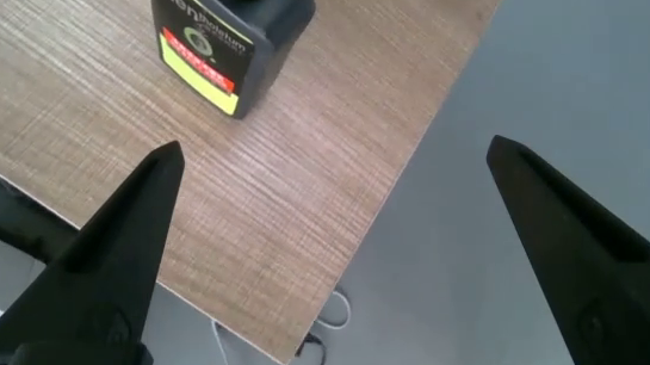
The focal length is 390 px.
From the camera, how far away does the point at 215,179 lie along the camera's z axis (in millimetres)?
221

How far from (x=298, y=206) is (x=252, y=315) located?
67mm

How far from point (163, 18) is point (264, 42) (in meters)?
0.058

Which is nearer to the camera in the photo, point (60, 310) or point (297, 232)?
point (60, 310)

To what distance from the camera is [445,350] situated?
99.6cm

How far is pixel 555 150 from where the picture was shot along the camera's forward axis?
1183mm

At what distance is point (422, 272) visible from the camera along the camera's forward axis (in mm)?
1007

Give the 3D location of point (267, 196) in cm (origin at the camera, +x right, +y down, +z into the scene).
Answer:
(-3.5, 0.8, 22.8)

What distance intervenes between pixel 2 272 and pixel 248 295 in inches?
26.11

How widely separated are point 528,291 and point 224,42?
1.188 m

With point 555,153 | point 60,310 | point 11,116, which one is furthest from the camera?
point 555,153

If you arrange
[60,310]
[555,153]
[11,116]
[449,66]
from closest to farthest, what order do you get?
[60,310]
[11,116]
[449,66]
[555,153]

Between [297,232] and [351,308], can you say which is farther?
[351,308]

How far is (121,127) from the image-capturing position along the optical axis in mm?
210

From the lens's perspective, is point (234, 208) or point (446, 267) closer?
point (234, 208)

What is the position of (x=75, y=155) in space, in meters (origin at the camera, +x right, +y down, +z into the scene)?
(-0.136, -0.015, 0.200)

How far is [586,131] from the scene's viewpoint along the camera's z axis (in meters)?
1.232

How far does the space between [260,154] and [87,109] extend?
0.099 m

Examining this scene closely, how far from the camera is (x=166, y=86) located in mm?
220

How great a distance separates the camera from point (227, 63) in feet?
0.553

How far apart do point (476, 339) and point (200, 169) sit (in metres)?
1.024

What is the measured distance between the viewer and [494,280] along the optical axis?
3.535 ft

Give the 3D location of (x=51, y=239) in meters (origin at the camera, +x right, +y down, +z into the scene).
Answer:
(-0.536, 0.111, 0.722)
